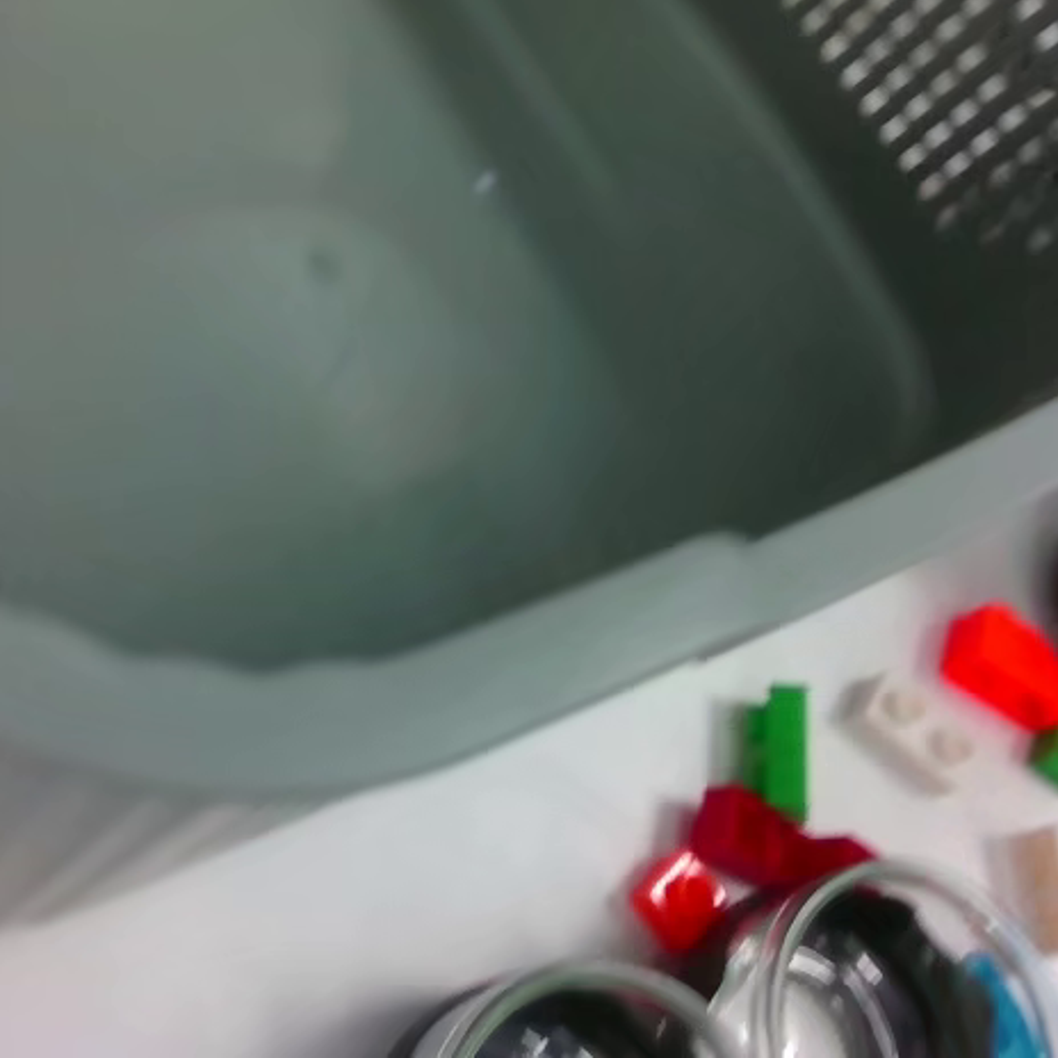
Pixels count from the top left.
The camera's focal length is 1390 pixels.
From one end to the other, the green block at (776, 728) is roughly 3.0 centimetres.
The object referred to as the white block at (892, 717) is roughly 3.5 centimetres long.
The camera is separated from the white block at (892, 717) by 35.5 centimetres.
